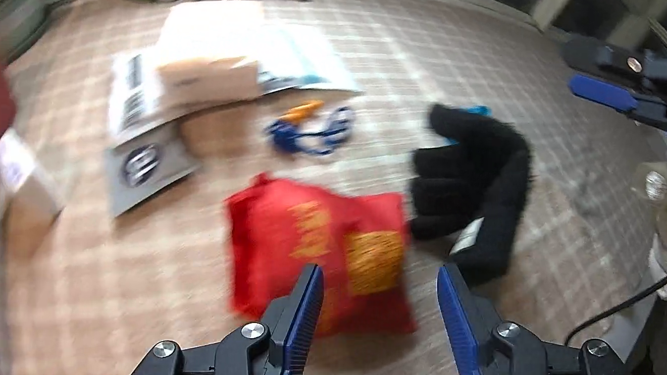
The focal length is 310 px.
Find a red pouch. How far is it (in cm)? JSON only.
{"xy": [287, 225], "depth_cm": 17.3}
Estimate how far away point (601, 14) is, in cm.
95.2
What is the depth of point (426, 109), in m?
0.351
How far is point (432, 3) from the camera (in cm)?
55.0
